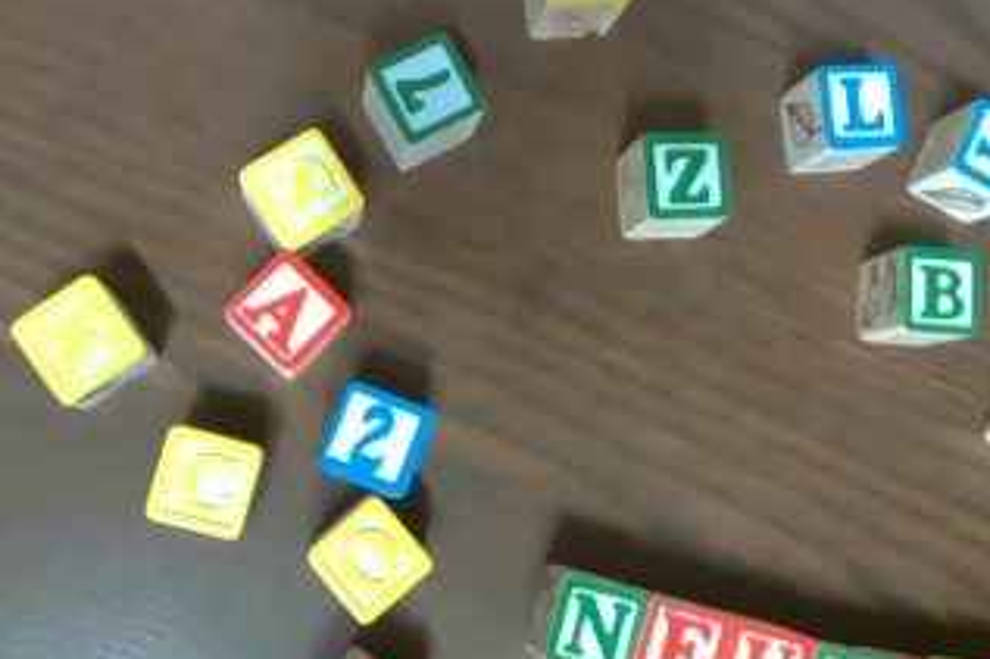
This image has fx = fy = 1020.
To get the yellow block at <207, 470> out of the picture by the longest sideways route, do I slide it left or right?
Right.
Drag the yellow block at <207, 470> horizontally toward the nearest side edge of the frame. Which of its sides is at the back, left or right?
Right.
